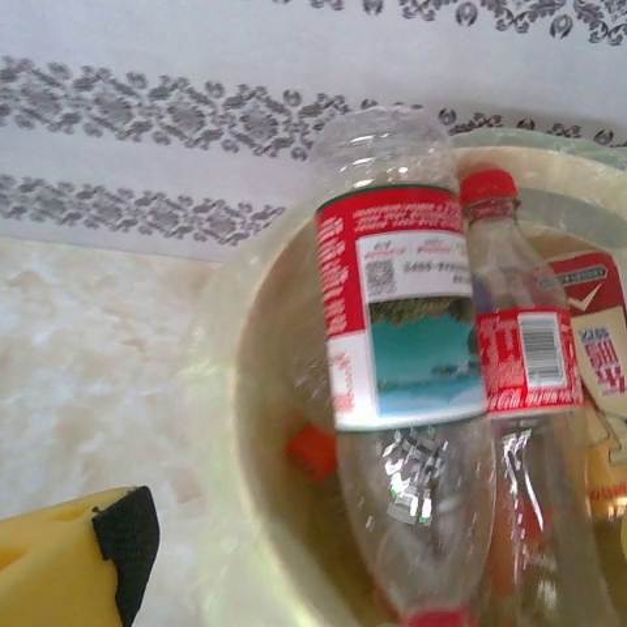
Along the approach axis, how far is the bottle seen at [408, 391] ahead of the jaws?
Approx. 87 mm.
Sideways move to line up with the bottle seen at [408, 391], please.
Maybe 7 mm to the right.
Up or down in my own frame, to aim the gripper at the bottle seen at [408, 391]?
Shift down.
